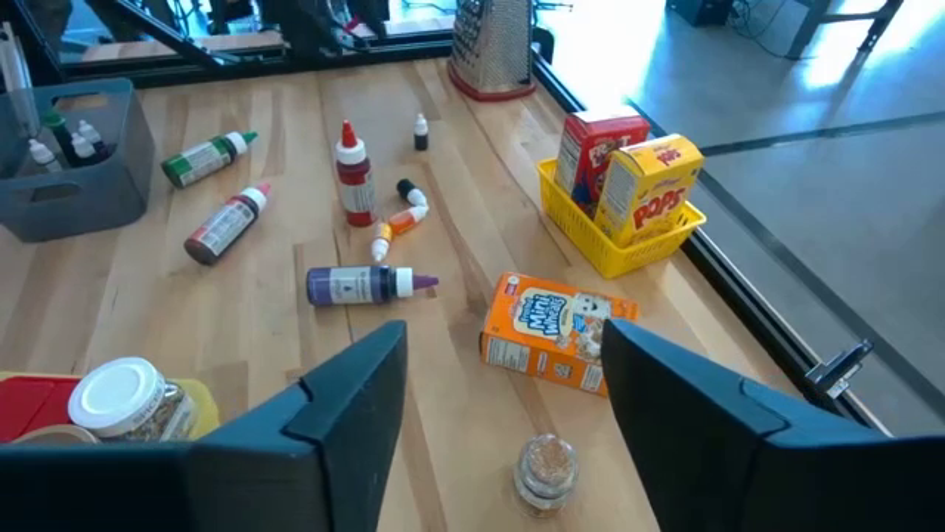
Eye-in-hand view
**Give your best guess for how wide the purple bottle located at x=343, y=285 is. Measure in centimetres. Return JSON.**
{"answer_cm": 3}

**Which is further off, the yellow basket located at x=614, y=259 or the orange cereal box located at x=539, y=340? Return JSON.**
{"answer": "yellow basket"}

**What's the depth of the purple bottle located at x=343, y=285 in this frame? Measure in centimetres. Return JSON.**
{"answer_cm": 43}

**Depth reading at the red-capped bottle located at x=352, y=161? Measure in centimetres. Return JSON.**
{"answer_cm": 47}

**What is the length of the purple bottle located at x=343, y=285 at its widest or tallest, whichever is longer? Measure in centimetres. Return JSON.**
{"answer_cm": 12}

